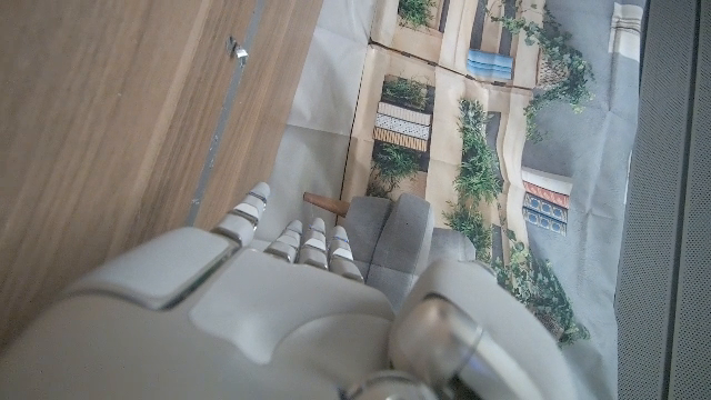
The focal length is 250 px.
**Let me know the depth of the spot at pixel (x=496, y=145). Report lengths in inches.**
Approx. 25.0 inches.

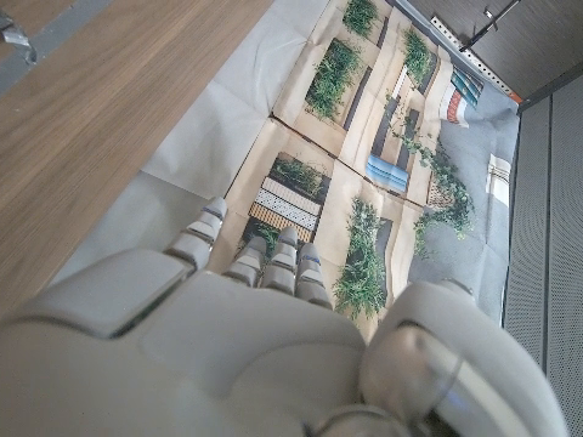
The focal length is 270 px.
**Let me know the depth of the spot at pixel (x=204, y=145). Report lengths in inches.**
Approx. 21.4 inches.

